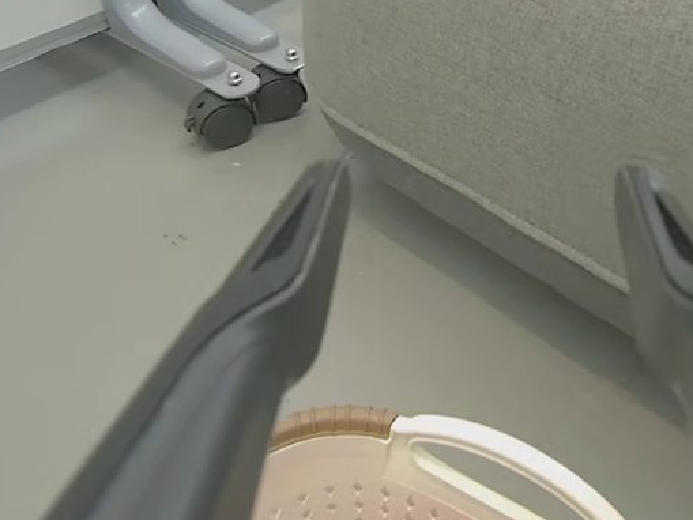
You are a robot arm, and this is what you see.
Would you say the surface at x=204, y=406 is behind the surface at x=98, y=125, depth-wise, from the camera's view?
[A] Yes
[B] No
[B] No

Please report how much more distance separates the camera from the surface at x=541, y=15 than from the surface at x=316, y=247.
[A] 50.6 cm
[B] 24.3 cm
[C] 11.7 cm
[B] 24.3 cm

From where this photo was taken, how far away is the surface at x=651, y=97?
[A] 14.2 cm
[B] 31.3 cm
[B] 31.3 cm

